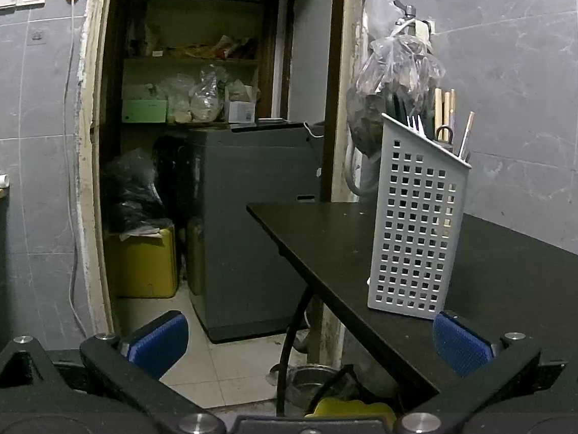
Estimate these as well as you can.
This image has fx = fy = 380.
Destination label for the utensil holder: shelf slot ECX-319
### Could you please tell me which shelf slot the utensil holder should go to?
ECX-319

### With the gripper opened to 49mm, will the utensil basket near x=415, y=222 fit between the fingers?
no

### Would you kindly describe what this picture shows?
A gripper's two blue-padded fingers are in the foreground, facing a dark table with a grey utensil holder on it, beside an open doorway leading to a cluttered storage space.

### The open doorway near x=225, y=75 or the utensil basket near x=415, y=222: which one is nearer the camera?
utensil basket

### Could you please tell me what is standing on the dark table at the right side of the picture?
A grey perforated utensil holder

